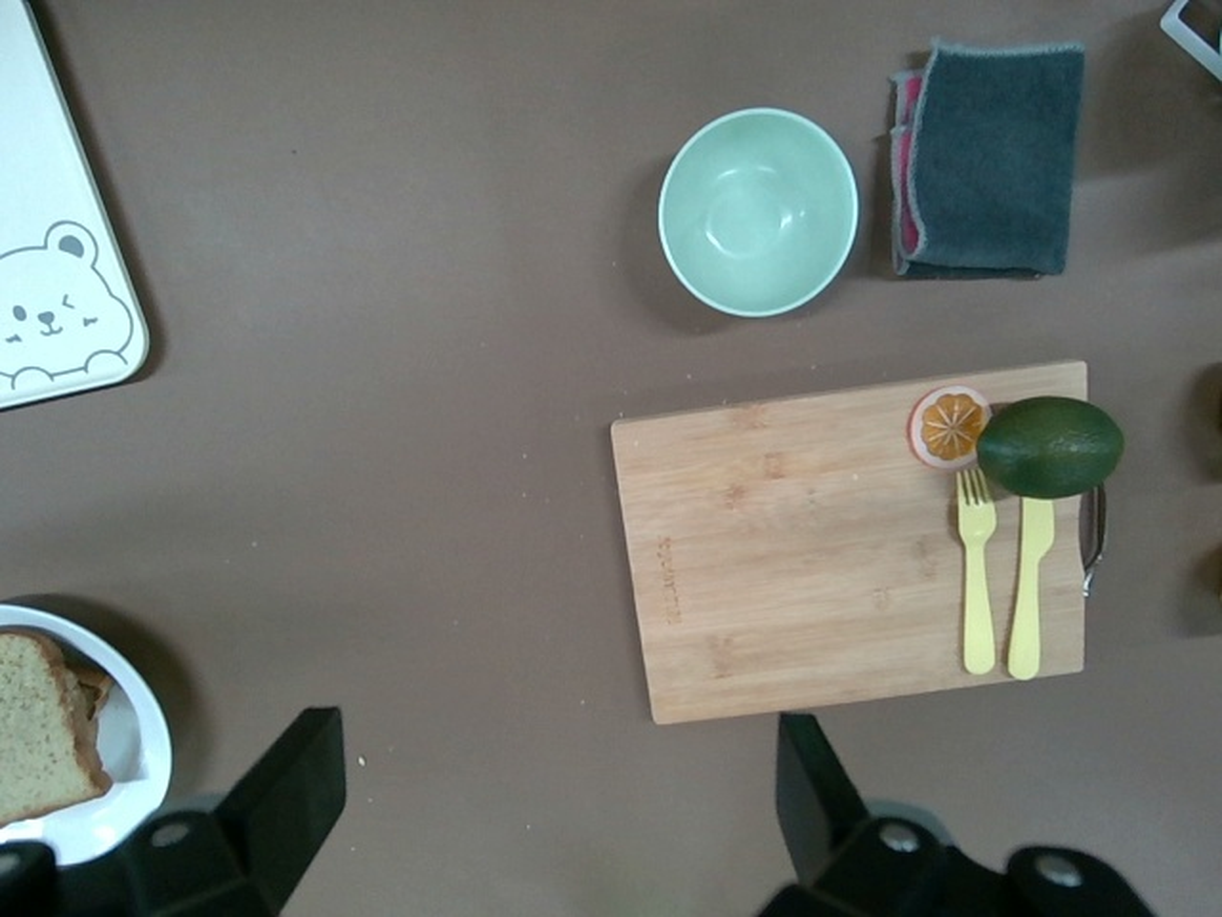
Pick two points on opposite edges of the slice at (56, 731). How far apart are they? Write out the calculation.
Physical size ≈ 11.7 cm
Edge pixels: (56, 644), (56, 809)
Size in the image = 809 - 644 = 165 px
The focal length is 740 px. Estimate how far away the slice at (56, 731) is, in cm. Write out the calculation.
Distance from the camera = focal length × physical size / size in the image = 740 × 11.7 / 165 = 52.5 cm
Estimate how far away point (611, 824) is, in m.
0.602
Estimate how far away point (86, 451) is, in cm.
53.9
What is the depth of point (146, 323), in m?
0.516
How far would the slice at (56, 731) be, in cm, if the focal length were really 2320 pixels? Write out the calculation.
Distance from the camera = focal length × physical size / size in the image = 2320 × 11.7 / 165 = 164.5 cm
